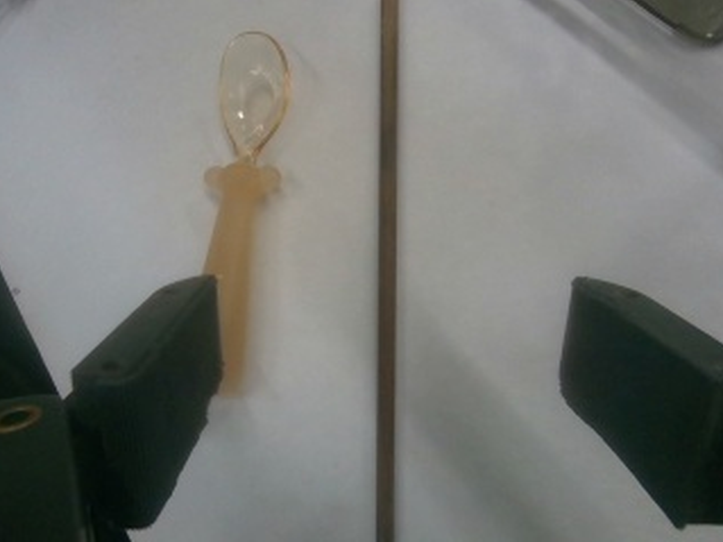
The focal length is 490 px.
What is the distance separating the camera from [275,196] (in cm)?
17.8

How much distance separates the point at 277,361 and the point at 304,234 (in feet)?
0.146

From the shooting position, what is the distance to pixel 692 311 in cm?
15.0

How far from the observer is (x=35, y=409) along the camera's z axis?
0.206 ft

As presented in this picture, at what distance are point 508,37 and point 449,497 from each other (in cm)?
16.3

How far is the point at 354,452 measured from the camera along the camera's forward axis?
5.89 inches

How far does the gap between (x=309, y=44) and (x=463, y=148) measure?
0.254 ft

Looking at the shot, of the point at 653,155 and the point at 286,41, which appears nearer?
the point at 653,155

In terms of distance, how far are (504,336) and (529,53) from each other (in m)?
0.107

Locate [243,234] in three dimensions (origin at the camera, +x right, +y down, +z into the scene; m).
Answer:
(-0.039, -0.012, 0.163)

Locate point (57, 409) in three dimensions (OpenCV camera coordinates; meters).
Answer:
(-0.040, 0.018, 0.063)

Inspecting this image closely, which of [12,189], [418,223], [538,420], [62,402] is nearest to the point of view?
[62,402]

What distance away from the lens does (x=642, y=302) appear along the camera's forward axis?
0.283ft

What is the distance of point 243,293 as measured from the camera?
6.19 inches

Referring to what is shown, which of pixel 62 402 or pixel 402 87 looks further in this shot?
pixel 402 87

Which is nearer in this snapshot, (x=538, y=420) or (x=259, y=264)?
(x=538, y=420)

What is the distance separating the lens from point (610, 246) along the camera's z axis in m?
0.159

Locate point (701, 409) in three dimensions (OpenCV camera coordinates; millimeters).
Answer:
(46, 19, 67)

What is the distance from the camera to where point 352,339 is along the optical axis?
160 mm

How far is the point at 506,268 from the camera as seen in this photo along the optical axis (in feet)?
0.528

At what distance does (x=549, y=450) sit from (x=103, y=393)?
0.125 m

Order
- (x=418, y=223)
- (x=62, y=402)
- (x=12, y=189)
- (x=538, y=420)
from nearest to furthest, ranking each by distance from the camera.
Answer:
1. (x=62, y=402)
2. (x=538, y=420)
3. (x=418, y=223)
4. (x=12, y=189)

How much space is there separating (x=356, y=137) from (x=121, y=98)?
0.101m
